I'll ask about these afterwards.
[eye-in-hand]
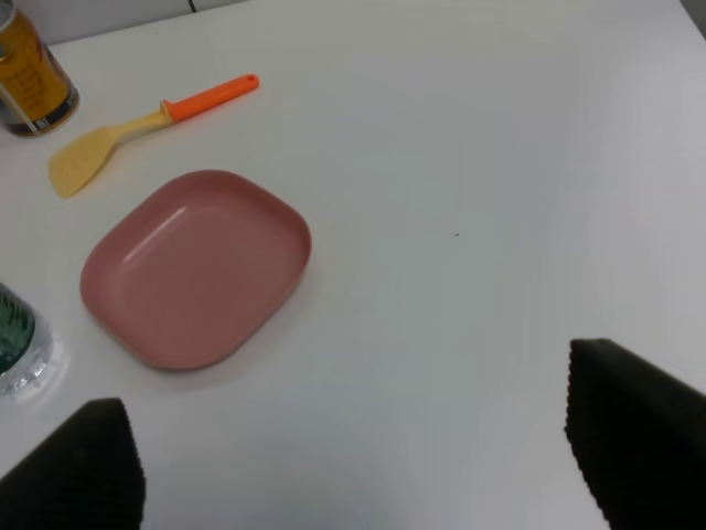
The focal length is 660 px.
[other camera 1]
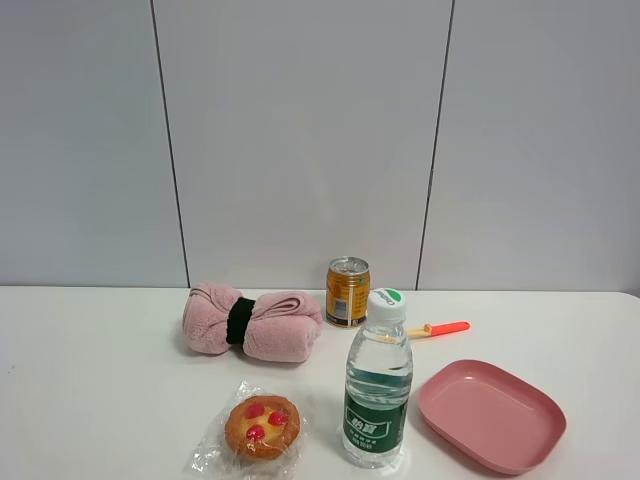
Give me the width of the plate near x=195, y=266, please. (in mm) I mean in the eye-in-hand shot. About 147 millimetres.
